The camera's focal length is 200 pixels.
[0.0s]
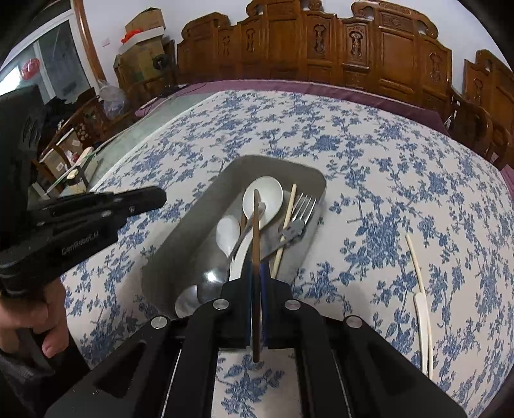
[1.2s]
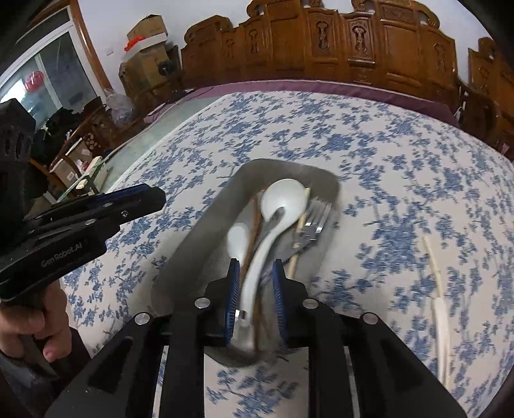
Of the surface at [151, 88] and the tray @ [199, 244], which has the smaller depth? the tray @ [199, 244]
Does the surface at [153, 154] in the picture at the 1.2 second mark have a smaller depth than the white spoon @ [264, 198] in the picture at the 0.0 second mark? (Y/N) N
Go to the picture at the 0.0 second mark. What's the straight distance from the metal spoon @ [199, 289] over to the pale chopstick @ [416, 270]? ~25.2 centimeters
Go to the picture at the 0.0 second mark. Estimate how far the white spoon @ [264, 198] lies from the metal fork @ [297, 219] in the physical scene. ~4.9 centimeters
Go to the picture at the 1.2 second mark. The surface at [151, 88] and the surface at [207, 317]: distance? ~188.2 centimeters
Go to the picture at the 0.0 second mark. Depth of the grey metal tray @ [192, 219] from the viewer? ~21.2 centimeters
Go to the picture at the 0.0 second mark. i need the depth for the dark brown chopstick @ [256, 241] ~13.6 centimeters
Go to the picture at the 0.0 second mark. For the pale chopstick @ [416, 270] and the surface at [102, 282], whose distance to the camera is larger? the surface at [102, 282]
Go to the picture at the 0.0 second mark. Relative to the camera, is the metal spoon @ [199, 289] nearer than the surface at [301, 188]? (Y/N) Y
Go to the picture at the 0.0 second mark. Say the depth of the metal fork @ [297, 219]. ~22.8 centimeters
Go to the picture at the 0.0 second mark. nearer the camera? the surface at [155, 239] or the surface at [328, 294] the surface at [328, 294]
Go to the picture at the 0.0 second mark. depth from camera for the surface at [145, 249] ~24.9 centimeters
